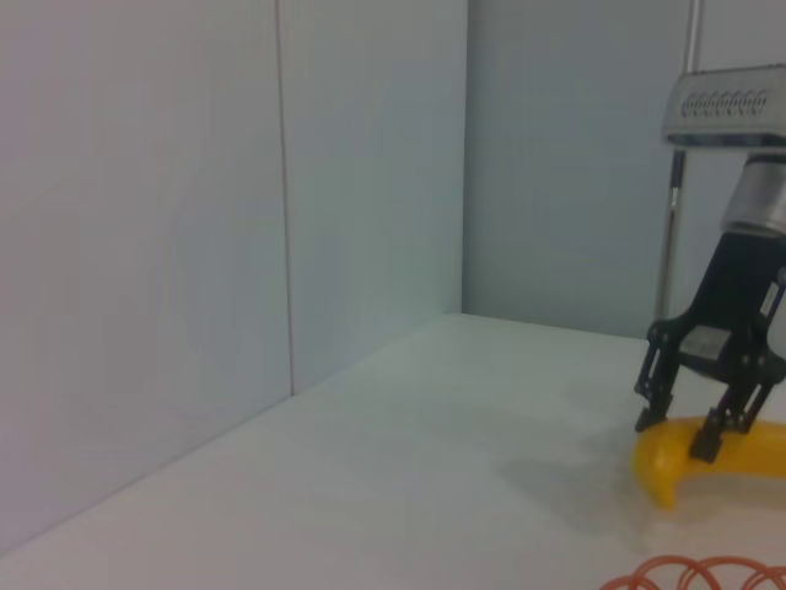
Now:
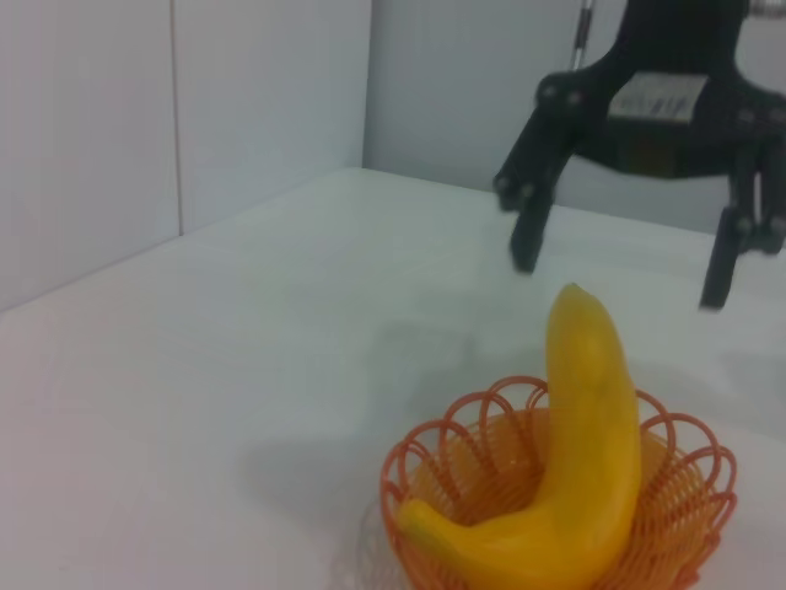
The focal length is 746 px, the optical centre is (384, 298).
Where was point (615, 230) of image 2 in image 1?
hidden
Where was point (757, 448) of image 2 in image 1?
out of view
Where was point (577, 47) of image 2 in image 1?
[673, 186]
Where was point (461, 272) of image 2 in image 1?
[577, 423]
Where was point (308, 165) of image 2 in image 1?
[411, 316]
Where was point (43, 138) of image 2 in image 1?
[172, 315]
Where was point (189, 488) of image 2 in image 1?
out of view
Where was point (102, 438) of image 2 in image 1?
out of view
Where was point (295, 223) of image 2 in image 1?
[402, 375]
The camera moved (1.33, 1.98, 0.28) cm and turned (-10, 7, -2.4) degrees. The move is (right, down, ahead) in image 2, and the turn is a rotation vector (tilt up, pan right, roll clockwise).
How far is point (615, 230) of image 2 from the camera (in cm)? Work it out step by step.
Match in image 1: hidden, so can't triangulate
Estimated depth: about 78.9 cm
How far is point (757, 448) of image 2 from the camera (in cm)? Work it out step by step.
Match in image 1: out of view, so can't triangulate
Estimated depth: about 43.3 cm
